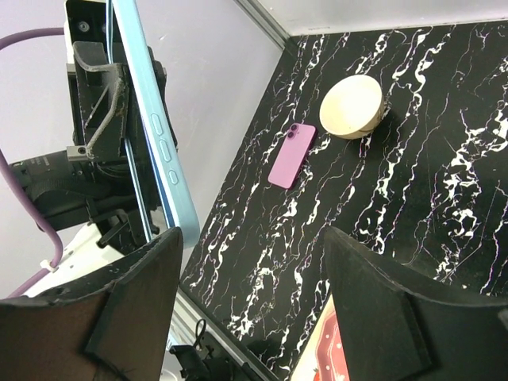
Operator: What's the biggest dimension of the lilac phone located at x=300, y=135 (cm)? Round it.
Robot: It's about 14 cm long.
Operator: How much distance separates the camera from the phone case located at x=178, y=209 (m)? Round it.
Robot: Around 0.14 m.
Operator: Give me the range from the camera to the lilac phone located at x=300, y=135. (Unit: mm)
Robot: Around 682 mm.
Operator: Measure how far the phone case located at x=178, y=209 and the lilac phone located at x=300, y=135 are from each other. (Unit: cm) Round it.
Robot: I get 57 cm.
